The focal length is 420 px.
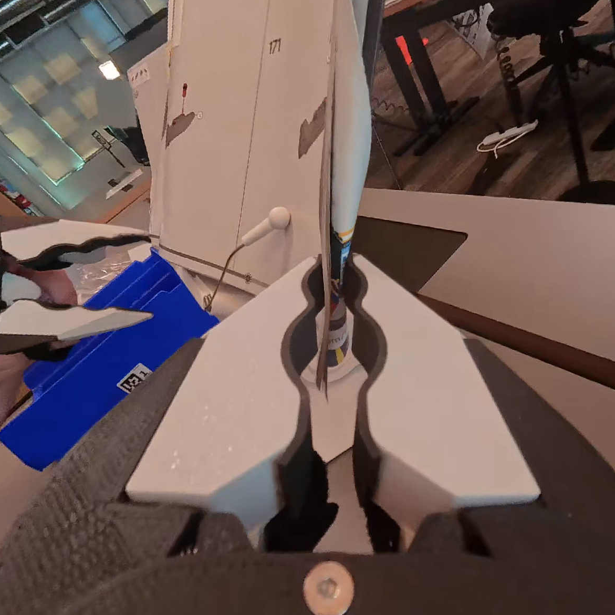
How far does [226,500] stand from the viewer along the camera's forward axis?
0.07 meters

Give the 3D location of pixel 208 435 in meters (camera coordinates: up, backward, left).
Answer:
(-0.022, -0.074, 0.017)

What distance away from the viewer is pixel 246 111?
209 mm

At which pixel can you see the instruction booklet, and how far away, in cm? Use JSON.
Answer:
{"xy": [245, 55], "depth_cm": 20.9}

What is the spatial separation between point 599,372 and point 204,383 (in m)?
0.30

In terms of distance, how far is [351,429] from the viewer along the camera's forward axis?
0.36 meters

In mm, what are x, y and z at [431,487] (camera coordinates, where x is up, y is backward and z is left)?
(-28, -64, -19)

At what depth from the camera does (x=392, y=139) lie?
2833 millimetres

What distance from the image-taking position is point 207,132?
0.24 meters

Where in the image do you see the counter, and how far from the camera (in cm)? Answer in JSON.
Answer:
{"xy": [594, 284], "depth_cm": 32.6}

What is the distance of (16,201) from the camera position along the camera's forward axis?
4.62 metres

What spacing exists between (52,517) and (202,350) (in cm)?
3.8

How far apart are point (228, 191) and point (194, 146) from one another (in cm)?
5.4

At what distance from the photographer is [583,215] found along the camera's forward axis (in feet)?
1.25

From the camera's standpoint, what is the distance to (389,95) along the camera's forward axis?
3.52 metres

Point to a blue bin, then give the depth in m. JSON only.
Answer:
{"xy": [114, 361], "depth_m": 0.558}

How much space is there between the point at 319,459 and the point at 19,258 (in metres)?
0.28
